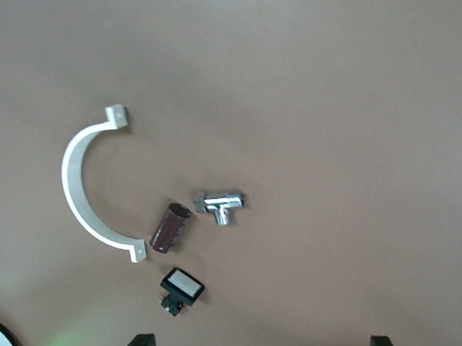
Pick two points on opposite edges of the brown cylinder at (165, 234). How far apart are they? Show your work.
Actual size: about 6.9 cm
Edge pixels: (156, 251), (182, 205)
Size in the image = sqrt((182 - 156)^2 + (251 - 205)^2) = 53 px
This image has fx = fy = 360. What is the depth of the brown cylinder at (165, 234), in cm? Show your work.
Distance from the camera = focal length * actual size / size in the image = 360 * 6.9 / 53 = 46.9 cm
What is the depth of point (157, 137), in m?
0.443
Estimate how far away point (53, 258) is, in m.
0.529
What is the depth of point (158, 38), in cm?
40.7
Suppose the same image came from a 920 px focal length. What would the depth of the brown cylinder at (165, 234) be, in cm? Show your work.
Distance from the camera = focal length * actual size / size in the image = 920 * 6.9 / 53 = 119.8 cm
